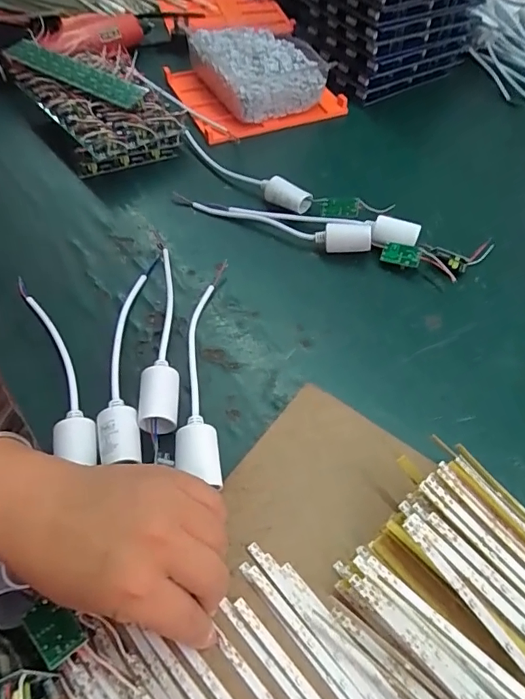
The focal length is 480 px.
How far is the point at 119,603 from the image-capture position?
0.232 m

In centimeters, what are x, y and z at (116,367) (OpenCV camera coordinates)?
(-11.6, 1.4, 38.7)

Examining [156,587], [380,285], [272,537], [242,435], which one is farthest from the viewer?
[380,285]

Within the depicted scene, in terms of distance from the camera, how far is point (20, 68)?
22.52 inches

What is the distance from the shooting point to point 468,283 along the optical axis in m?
0.443

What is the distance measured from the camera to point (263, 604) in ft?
0.950

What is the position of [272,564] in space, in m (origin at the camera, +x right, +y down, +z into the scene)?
(0.006, 0.133, 0.303)

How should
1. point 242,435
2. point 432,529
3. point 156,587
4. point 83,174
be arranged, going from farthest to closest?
point 83,174 > point 242,435 > point 432,529 > point 156,587

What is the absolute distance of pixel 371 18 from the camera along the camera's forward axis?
0.550 metres

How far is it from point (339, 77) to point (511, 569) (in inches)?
23.35

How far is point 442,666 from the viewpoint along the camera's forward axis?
258 millimetres

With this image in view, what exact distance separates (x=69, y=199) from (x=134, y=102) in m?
0.126

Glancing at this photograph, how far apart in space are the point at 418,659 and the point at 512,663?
0.155 feet

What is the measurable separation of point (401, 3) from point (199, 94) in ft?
0.875

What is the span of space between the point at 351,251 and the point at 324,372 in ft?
0.440

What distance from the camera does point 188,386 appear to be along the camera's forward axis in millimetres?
377

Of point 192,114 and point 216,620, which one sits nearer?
point 216,620

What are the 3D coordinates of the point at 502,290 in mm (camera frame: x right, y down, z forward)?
(225, -56, 441)

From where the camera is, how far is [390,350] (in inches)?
15.96

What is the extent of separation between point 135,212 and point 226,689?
1.365 ft

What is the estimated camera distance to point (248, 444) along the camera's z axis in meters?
0.351

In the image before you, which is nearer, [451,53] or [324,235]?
[324,235]

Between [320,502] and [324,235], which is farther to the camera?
[324,235]
